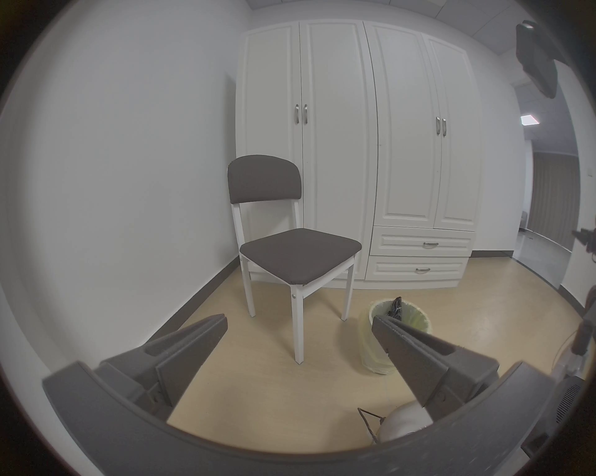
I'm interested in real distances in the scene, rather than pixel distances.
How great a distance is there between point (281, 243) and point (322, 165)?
0.48 m

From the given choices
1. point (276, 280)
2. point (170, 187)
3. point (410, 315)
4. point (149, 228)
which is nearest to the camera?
point (410, 315)

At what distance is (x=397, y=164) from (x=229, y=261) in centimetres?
132.0

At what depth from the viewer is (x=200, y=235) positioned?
90.4cm

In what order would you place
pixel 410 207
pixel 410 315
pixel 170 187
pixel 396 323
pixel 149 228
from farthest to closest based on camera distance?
pixel 410 207, pixel 170 187, pixel 149 228, pixel 410 315, pixel 396 323

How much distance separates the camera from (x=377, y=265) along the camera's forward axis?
3.063 ft

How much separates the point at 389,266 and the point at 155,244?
4.231 feet

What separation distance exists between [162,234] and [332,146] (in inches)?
37.72

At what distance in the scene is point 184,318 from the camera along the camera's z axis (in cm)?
72.3

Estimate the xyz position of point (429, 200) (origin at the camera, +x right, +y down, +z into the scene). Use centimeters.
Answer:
(75.6, -22.2, 75.1)

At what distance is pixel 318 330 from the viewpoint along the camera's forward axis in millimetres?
720

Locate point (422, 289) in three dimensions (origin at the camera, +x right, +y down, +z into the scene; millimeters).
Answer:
(888, 362, 937)

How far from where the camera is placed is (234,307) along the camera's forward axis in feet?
2.85

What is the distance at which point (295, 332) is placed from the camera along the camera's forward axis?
19.34 inches

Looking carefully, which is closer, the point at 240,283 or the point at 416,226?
the point at 416,226

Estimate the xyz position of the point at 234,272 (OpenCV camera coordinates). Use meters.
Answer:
(-0.516, 0.275, 1.261)

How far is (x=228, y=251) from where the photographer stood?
1.21 m

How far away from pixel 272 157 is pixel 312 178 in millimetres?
248

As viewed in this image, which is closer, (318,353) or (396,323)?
(396,323)

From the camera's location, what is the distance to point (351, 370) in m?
0.50

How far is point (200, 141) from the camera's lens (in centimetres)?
79.9

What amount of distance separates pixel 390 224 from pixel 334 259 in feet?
1.81

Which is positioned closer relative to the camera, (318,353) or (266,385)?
(266,385)
